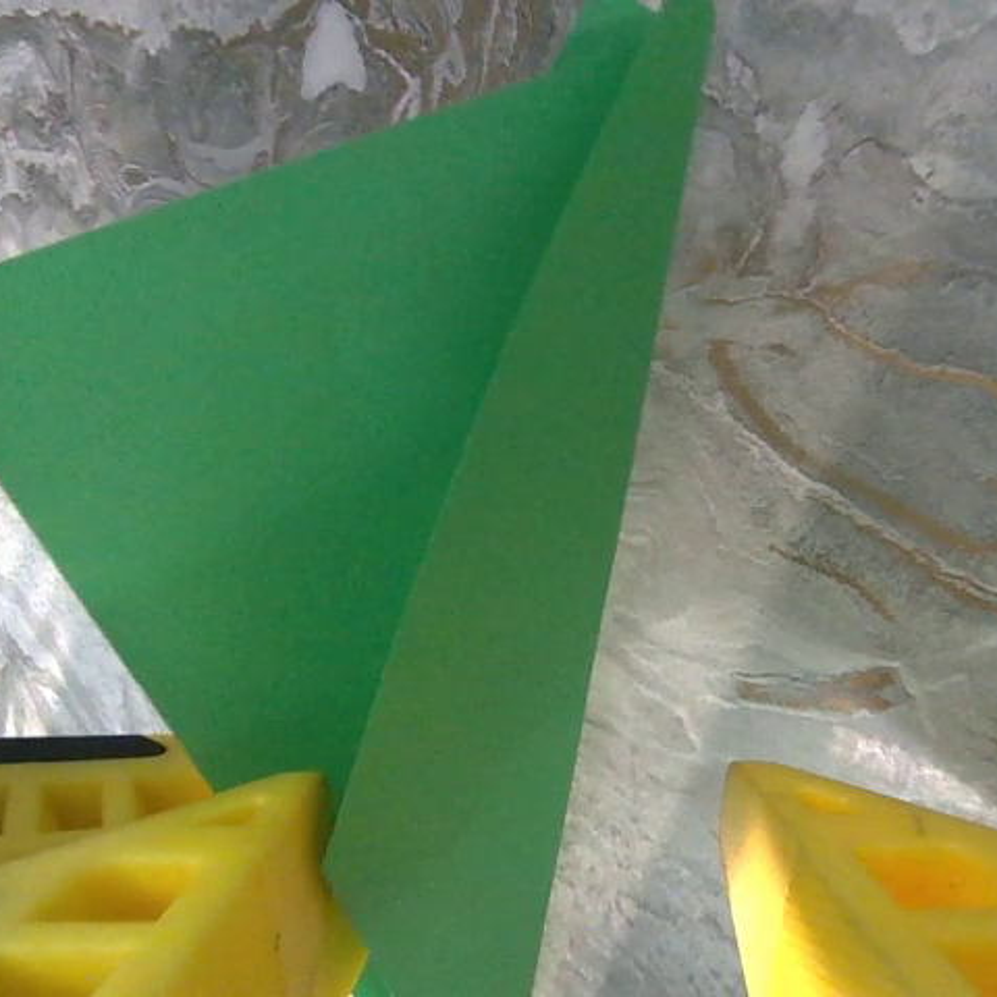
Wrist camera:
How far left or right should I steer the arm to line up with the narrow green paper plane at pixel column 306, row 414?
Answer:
Left by 2.5 cm.
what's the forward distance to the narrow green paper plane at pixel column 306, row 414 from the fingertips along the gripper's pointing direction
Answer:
Approximately 1.9 cm.
